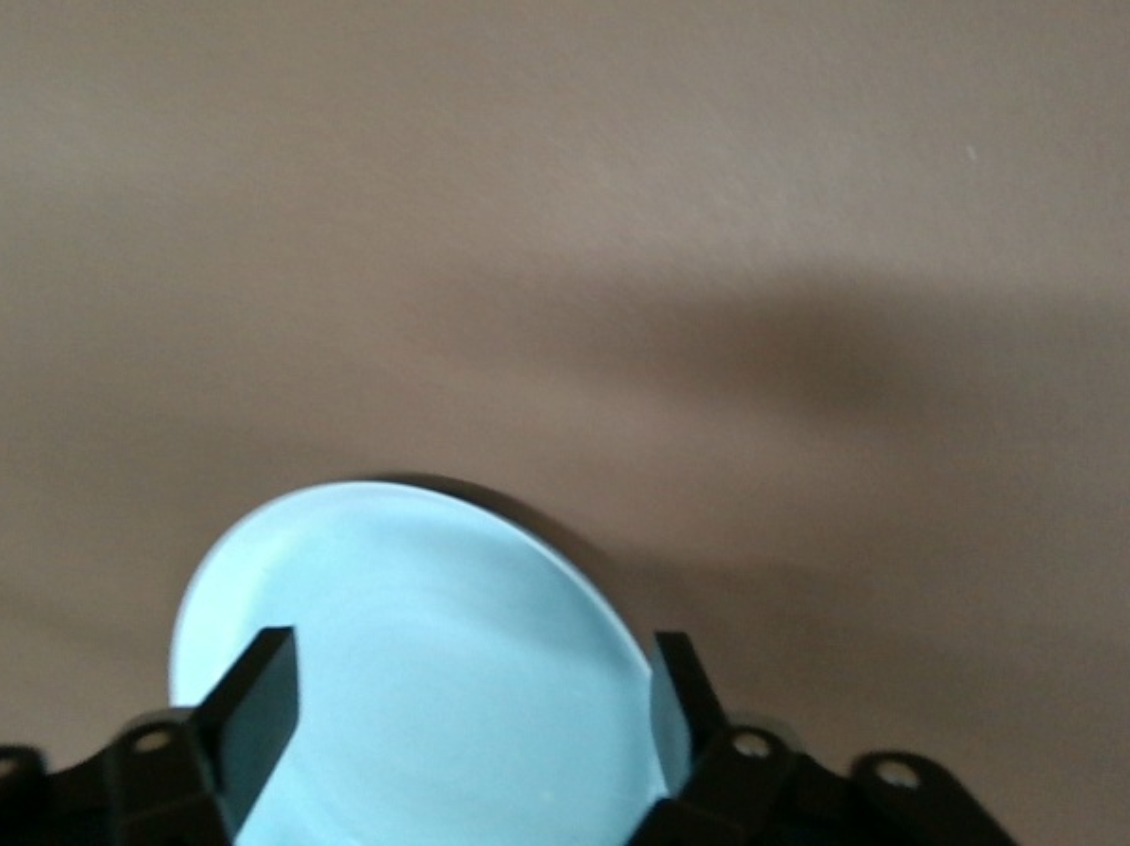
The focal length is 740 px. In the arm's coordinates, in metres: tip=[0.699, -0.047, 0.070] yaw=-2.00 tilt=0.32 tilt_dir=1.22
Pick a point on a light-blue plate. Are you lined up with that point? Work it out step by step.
Light-blue plate: at (476, 684)
Spot straight below the gripper: (554, 566)
Gap right in the picture ≈ -0.030 m
Gap up in the picture ≈ -0.048 m
Picture right, in the arm's axes = (cos(yaw), sin(yaw)) = (cos(-2.00), sin(-2.00)) = (-0.416, -0.909)
Picture up, in the arm's axes = (-sin(yaw), cos(yaw)) = (0.909, -0.416)
Move = gap right × picture right + gap up × picture up = -0.030 × (-0.416, -0.909) + (-0.048) × (0.909, -0.416) = (-0.031, 0.047) m
Target = tip + move = (0.699, -0.047) + (-0.031, 0.047) = (0.668, 0.000) m
Length of the move = √((-0.031)² + 0.047²) = 0.056 m
Lined up (within 0.02 m)? 0.056 ≥ 0.02, so no
